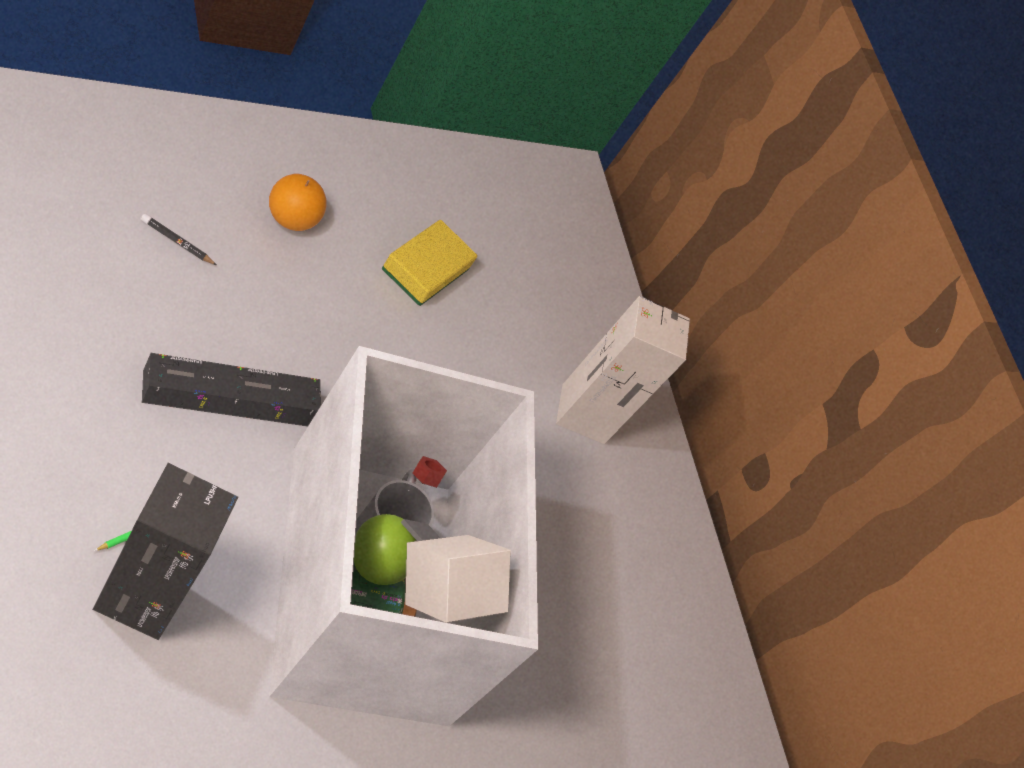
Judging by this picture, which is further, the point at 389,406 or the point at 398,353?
the point at 398,353

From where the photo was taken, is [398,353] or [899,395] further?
[398,353]

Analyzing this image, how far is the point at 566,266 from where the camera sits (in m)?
1.96

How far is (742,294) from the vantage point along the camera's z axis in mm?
1861

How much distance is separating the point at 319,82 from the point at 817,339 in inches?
63.14

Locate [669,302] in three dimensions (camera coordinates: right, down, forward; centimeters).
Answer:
(22.7, -11.7, 201.2)

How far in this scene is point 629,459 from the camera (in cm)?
181.6

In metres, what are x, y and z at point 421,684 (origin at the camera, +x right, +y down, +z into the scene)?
(-0.091, 0.303, 1.408)

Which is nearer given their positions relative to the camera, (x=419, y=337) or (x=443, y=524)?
(x=443, y=524)

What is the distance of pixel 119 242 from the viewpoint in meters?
1.65

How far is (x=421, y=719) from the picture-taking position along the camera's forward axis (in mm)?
1485

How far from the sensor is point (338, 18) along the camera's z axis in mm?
3122

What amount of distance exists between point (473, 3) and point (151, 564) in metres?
1.57

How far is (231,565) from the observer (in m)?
1.49

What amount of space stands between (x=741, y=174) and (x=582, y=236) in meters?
0.25

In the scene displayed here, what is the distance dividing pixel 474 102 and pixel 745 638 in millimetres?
1358

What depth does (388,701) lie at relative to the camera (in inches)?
56.85
